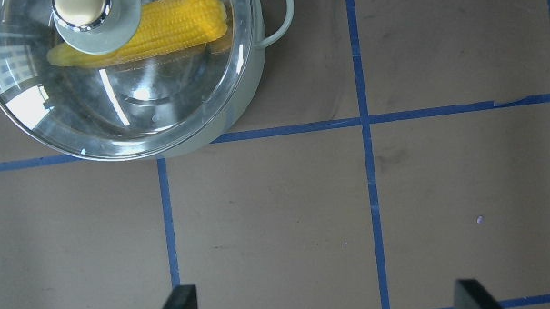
Input: If I want the jaws centered on the corn vertically in the wrist view, how far up or down do I go? (Unit: cm)
Output: up 14.3
Input: In the approach direction, what's the distance between the fingertips and the corn? (Unit: cm) Digits only.
Output: 24.8
Input: Does reaching the corn mean moving the hand left or right?
Output: left
